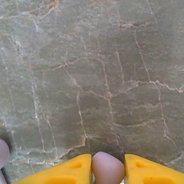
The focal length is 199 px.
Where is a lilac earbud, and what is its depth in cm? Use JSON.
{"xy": [108, 171], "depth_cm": 8.3}
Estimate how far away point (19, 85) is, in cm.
9.3
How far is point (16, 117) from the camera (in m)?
0.097
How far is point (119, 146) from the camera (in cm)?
9.3
